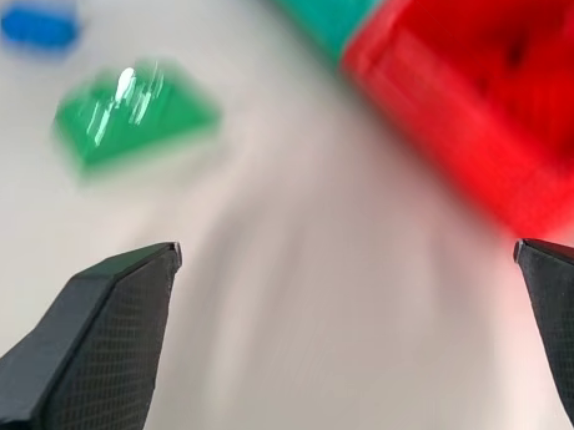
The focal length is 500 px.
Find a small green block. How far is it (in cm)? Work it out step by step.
Pixel: (132, 109)
Endpoints: (60, 131), (196, 89)
Size in the image = √((196 − 60)² + (131 − 89)²) = 142 px
True size ≈ 5.7 cm
Distance from the camera = focal length × true size / size in the image = 500 × 5.7 / 142 = 20.1 cm
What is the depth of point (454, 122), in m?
0.188
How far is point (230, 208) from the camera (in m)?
0.191
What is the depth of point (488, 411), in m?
0.146
